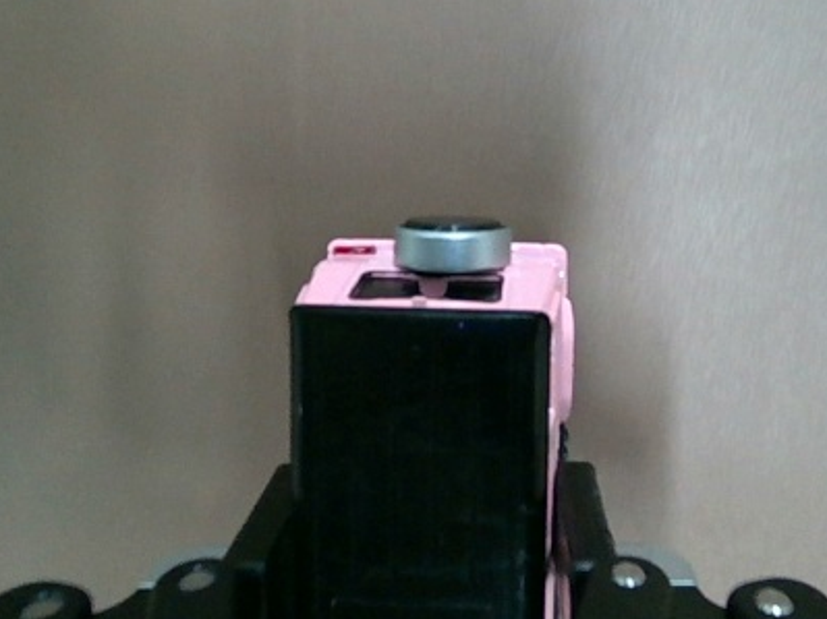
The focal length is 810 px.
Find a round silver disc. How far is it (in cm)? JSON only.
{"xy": [448, 245], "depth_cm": 13.2}
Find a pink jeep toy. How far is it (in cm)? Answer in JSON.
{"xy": [428, 439], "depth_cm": 12.0}
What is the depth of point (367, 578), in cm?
12.1
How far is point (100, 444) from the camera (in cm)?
18.2
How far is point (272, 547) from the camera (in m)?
0.13
